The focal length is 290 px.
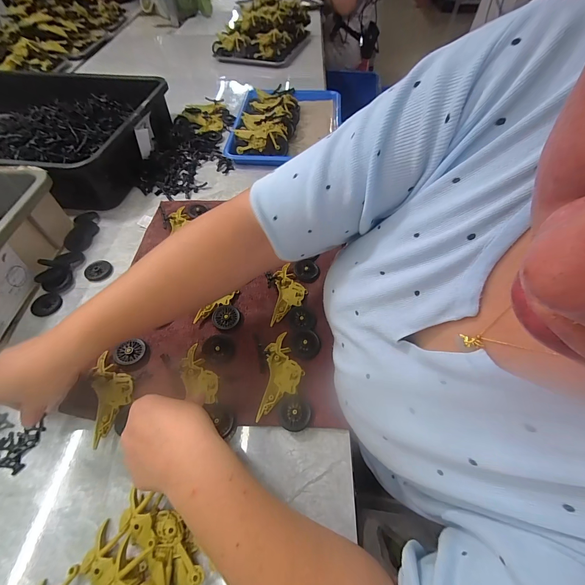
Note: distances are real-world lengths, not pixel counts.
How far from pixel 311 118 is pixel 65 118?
54.2 cm

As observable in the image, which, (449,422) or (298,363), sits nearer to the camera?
(449,422)

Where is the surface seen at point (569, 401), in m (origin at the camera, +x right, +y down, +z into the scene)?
(0.153, 0.060, 0.158)

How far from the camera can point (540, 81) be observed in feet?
0.530

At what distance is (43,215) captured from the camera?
0.448m

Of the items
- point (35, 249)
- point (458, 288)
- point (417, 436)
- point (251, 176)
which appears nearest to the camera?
point (458, 288)

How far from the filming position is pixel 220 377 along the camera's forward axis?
34.3cm

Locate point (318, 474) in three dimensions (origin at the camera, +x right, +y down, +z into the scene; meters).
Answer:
(0.027, 0.188, 0.295)

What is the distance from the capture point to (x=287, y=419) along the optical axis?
12.38 inches

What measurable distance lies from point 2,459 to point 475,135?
1.698 feet

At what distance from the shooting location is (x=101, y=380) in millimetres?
337

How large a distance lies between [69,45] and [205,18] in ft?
1.905

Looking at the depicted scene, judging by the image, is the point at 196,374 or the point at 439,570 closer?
the point at 439,570

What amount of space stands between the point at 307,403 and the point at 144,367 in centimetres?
20.4

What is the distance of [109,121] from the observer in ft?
2.064

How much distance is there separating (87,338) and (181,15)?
1677mm

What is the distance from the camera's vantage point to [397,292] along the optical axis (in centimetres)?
23.6

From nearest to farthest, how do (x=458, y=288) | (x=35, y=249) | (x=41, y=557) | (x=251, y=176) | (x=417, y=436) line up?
(x=458, y=288) < (x=417, y=436) < (x=41, y=557) < (x=35, y=249) < (x=251, y=176)

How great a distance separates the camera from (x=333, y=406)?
1.065ft

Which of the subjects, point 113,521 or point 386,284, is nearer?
point 386,284

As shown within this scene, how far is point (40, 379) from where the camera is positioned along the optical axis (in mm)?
250

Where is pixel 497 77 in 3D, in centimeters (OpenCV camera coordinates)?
(12.0, -12.5, 16.6)

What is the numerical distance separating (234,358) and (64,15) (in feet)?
4.791
